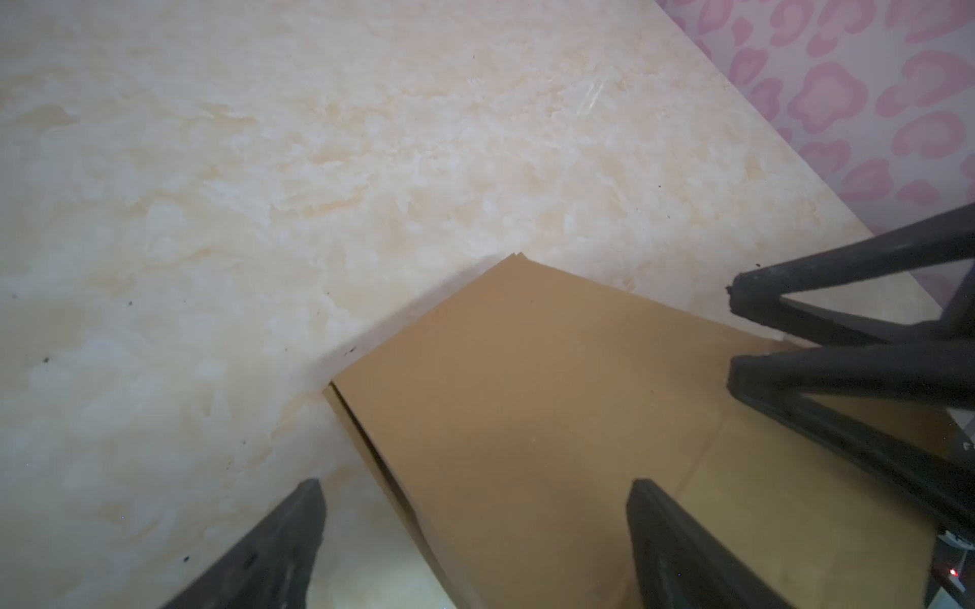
how far the cardboard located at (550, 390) from gripper fingers
Use centimeters. 8.1 centimetres
